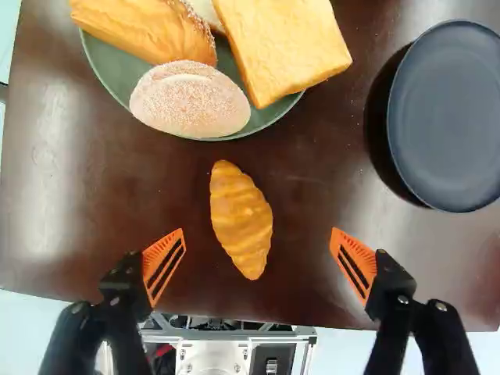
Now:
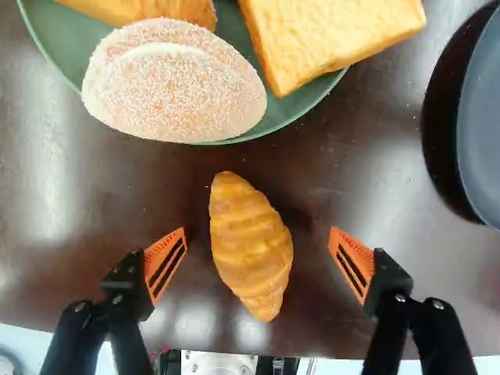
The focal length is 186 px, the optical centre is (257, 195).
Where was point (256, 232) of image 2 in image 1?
[244, 201]
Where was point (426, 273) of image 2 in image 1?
[385, 247]
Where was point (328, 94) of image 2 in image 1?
[292, 107]
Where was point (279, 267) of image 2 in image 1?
[261, 228]
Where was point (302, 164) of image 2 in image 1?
[279, 157]
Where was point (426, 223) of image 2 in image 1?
[378, 204]
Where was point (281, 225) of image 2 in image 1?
[263, 199]
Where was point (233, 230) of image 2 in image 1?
[227, 198]
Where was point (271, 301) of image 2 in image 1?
[257, 260]
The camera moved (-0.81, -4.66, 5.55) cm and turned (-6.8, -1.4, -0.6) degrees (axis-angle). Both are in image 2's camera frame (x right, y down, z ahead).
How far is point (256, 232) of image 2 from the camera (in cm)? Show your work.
Match in image 1: (244, 201)
Lens distortion: small
With the camera's turn undone = (244, 201) rotated by (6.8, 1.4, 0.6) degrees = (249, 179)
Parallax in y = 179 − 232 = -53 px
Pixels from centre = 179 − 195 = -16 px
Depth = (focal length × move down − pixels from centre × move ahead) ÷ parallax = (186 × (-4.66) − (-16) × 5.55) ÷ (-53) = (-866.76 − (-88.8)) ÷ (-53) = -777.96 ÷ (-53) = 14.7 cm
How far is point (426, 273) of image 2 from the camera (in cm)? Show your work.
Match in image 1: (385, 247)
Lens distortion: small
With the camera's turn undone = (385, 247) rotated by (6.8, 1.4, 0.6) degrees = (388, 226)
Parallax in y = 226 − 273 = -47 px
Pixels from centre = 226 − 195 = 31 px
Depth = (focal length × move down − pixels from centre × move ahead) ÷ parallax = (186 × (-4.66) − 31 × 5.55) ÷ (-47) = (-866.76 − 172.05) ÷ (-47) = -1038.81 ÷ (-47) = 22.1 cm
